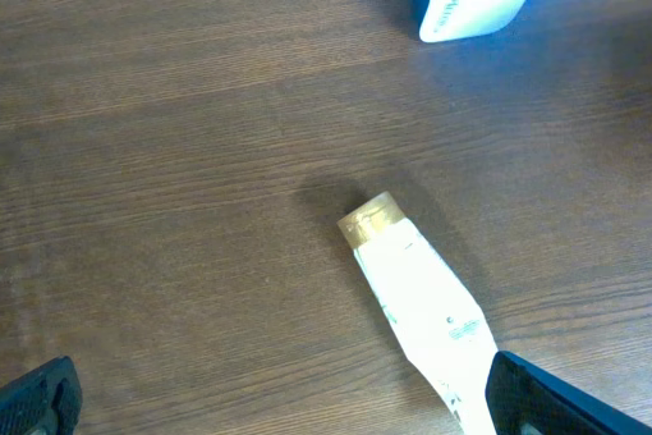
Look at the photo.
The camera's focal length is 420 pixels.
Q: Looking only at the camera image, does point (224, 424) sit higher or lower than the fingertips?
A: lower
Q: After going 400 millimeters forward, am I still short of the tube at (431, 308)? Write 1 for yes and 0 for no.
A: 0
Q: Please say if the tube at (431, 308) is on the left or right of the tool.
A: right
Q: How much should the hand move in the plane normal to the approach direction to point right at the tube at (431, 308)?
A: right 107 millimeters, then down 114 millimeters
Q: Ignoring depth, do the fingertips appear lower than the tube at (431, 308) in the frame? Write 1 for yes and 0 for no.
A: 1
